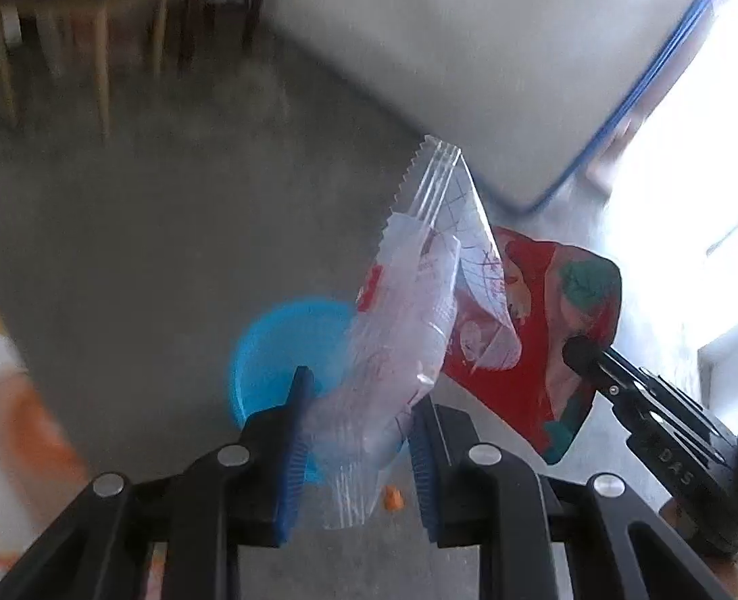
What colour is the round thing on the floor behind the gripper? It is bright blue.
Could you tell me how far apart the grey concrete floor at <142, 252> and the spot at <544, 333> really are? ~784 mm.
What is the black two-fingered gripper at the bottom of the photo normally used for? It is used for gripping and picking up objects.
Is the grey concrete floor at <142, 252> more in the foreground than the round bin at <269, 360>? No.
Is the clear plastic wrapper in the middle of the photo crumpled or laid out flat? crumpled
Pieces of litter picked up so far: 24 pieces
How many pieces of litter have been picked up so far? So far, 24 pieces of litter have been picked up.
